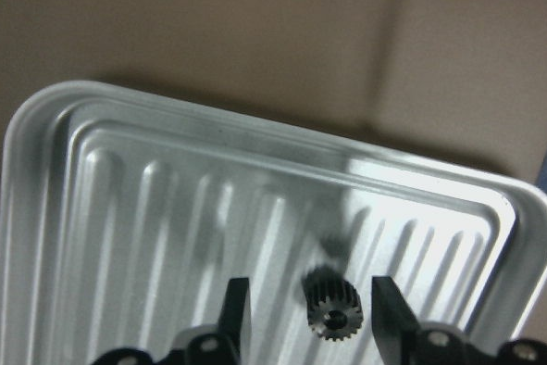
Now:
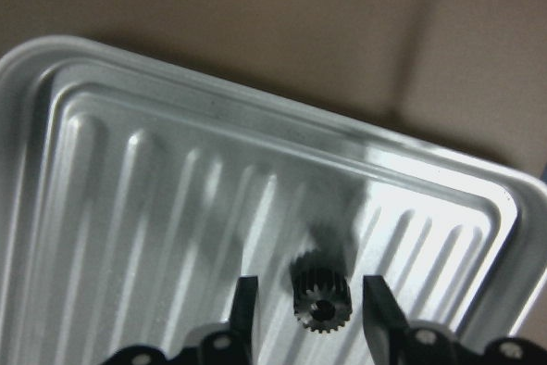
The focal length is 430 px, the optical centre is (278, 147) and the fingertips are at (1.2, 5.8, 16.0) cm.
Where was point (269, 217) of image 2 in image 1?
[280, 234]
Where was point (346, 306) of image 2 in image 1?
[357, 314]
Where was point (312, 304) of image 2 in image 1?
[325, 314]
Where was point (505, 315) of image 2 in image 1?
[510, 314]
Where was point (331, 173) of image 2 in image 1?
[336, 189]
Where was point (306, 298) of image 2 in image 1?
[319, 309]
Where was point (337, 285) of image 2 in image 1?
[347, 295]
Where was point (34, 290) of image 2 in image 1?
[61, 316]
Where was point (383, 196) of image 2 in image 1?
[386, 208]
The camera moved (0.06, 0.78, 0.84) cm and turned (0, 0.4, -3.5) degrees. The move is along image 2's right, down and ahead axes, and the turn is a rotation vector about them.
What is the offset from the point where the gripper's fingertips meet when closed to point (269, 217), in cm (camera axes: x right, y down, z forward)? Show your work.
Match in image 1: (280, 234)
Lens distortion: small
Corrected for the turn = (280, 234) rotated by (0, -0.4, 3.5) degrees = (272, 234)
Disparity in y = 234 - 217 = 17 px
Pixels from centre = 234 - 147 = 87 px
Depth = (focal length · move down - pixels from centre · move ahead) / disparity = (430 · 0.78 - 87 · 0.84) / 17 = (335.4 - 73.08) / 17 = 262.32 / 17 = 15.4 cm
Right of the camera = (x - centre x) · depth / focal length = (269 - 278) · 15.4 / 430 = -0.3 cm
Down from the camera = (y - centre y) · depth / focal length = (217 - 147) · 15.4 / 430 = 2.5 cm
From the fingertips = (right, down, depth) - fingertips = (-0.3, 2.5, 15.4) - (1.2, 5.8, 16.0) = (-1.5, -3.3, -0.6) cm
If I closed now, would that point be between the fingertips? no
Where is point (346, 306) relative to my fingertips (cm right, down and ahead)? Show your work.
Match in image 1: (357, 314)
Lens distortion: small
Corrected for the turn = (357, 314) rotated by (0, -0.4, 3.5) degrees = (344, 318)
Disparity in y = 318 - 306 = 12 px
Pixels from centre = 318 - 147 = 171 px
Depth = (focal length · move down - pixels from centre · move ahead) / disparity = (430 · 0.78 - 171 · 0.84) / 12 = (335.4 - 143.64) / 12 = 191.76 / 12 = 16.0 cm
Right of the camera = (x - centre x) · depth / focal length = (346 - 278) · 16.0 / 430 = 2.5 cm
Down from the camera = (y - centre y) · depth / focal length = (306 - 147) · 16.0 / 430 = 5.9 cm
From the fingertips = (right, down, depth) - fingertips = (2.5, 5.9, 16.0) - (1.2, 5.8, 16.0) = (1.3, 0.1, 0.0) cm
If I closed now, would that point be between the fingertips? yes
